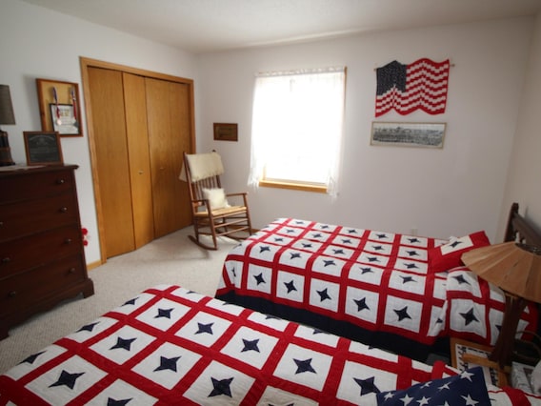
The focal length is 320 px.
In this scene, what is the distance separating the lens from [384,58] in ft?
11.2

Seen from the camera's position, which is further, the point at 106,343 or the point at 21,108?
the point at 21,108

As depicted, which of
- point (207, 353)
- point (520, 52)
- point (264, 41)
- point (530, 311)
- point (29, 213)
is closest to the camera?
point (207, 353)

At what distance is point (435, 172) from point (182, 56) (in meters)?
3.40

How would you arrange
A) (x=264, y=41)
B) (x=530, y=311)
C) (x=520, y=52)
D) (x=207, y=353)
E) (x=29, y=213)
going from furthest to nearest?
(x=264, y=41) > (x=520, y=52) > (x=29, y=213) > (x=530, y=311) > (x=207, y=353)

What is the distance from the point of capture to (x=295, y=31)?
11.0 feet

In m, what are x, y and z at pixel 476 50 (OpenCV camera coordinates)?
(1.93, -1.43, 3.05)

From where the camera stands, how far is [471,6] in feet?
8.59

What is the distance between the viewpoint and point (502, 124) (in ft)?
10.2

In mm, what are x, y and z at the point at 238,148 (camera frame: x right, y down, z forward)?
(-449, -765, 4424)

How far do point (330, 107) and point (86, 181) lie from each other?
279 centimetres

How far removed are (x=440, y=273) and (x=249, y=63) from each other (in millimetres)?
3315

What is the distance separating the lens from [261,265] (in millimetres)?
2394

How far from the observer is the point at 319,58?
3707 millimetres

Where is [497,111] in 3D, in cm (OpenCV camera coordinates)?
(215, -87, 309)

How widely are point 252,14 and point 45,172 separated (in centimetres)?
217

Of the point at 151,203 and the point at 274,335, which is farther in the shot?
the point at 151,203

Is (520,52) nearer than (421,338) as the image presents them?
No

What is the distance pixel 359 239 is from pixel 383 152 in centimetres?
130

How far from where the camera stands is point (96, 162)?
3.25 metres

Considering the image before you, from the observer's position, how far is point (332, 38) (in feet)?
11.7

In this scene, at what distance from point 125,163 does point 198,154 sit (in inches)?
35.5

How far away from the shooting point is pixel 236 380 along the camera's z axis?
4.04 feet
